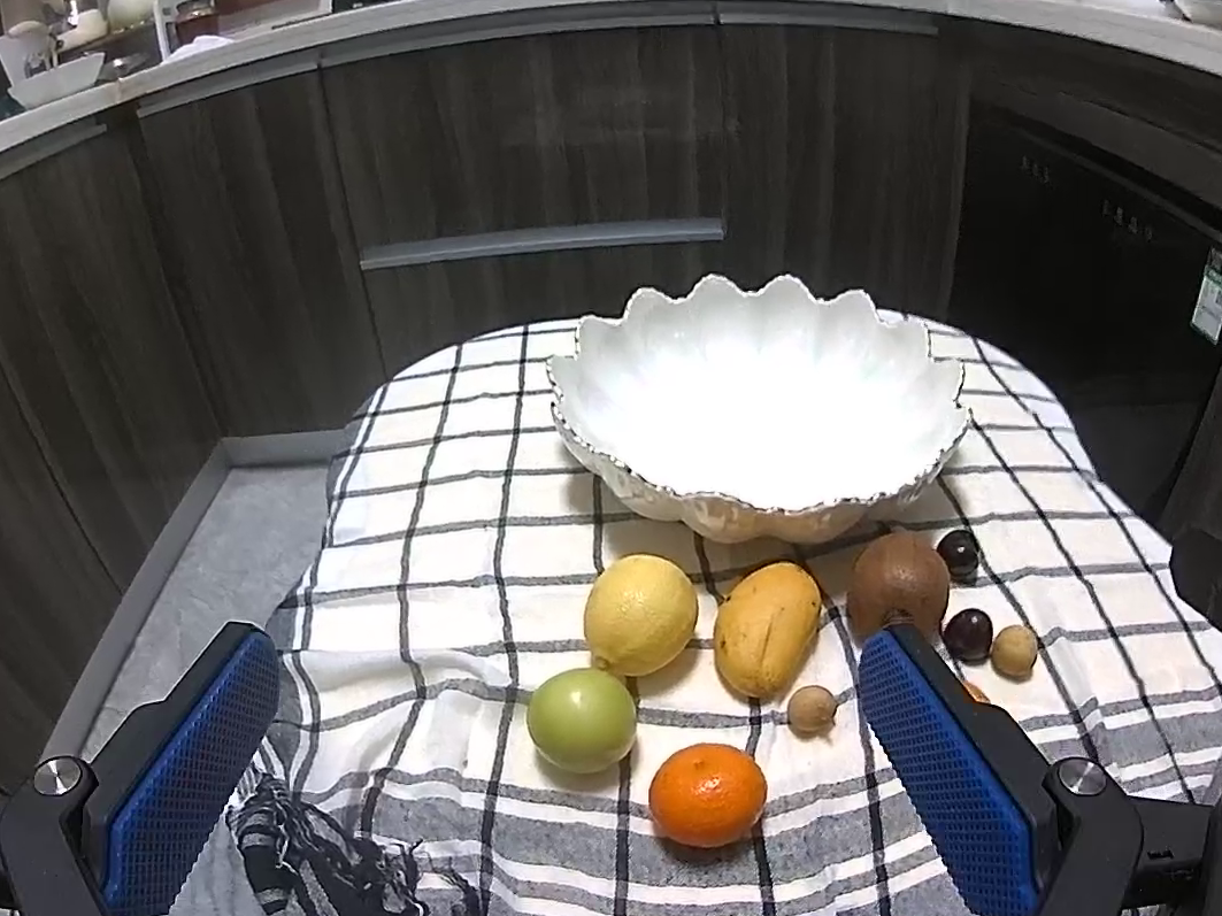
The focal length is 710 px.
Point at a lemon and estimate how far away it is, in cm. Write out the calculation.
Location: (644, 602)
Edge pixels: (640, 554), (640, 675)
Span in pixels = 675 - 554 = 121 px
Real span ≈ 6.0 cm
Distance from the camera = focal length × real span / span in pixels = 710 × 6.0 / 121 = 35.2 cm
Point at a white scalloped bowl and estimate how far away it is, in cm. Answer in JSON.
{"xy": [778, 410], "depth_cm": 52.2}
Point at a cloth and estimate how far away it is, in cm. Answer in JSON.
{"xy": [465, 903], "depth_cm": 24.1}
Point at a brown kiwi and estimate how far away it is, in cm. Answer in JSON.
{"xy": [899, 577], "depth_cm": 32.1}
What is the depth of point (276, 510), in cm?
124.9
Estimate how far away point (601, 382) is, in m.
0.521
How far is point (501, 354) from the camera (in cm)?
64.9
